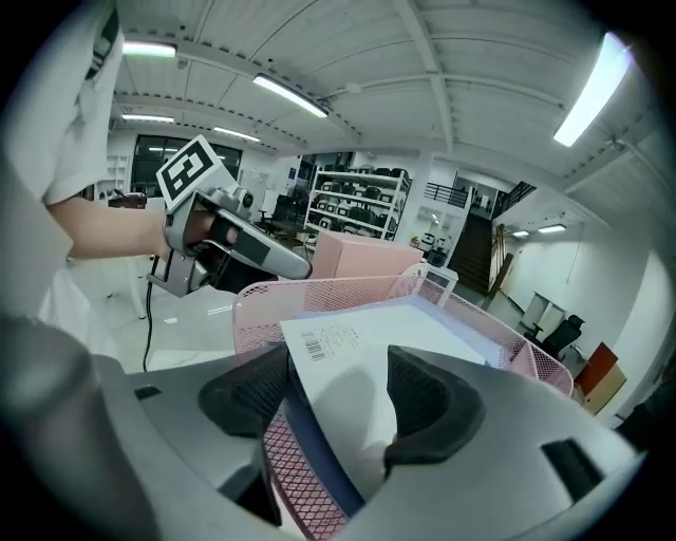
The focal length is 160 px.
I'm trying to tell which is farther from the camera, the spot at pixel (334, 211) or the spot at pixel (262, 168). the spot at pixel (262, 168)
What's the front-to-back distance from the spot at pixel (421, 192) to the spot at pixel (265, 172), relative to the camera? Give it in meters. 2.55 m
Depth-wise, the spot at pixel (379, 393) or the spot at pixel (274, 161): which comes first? the spot at pixel (379, 393)
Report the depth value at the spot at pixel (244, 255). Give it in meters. 0.15 m
